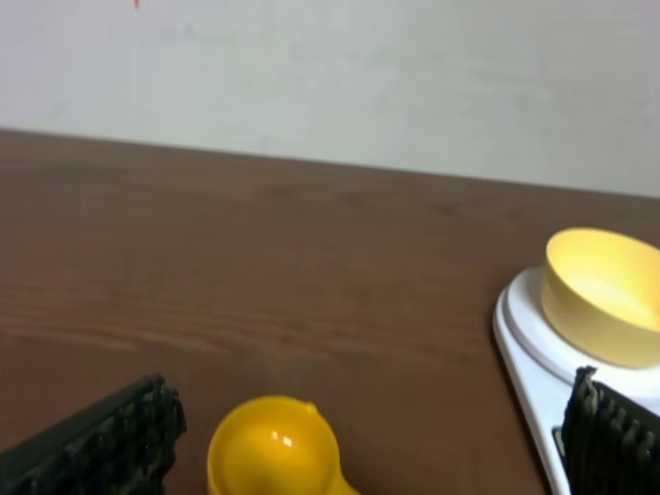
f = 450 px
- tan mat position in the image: Not in view.
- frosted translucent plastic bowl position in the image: Frosted translucent plastic bowl not found.
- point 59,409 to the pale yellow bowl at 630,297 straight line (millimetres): 398
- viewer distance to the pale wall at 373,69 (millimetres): 545
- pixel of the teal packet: Teal packet not found.
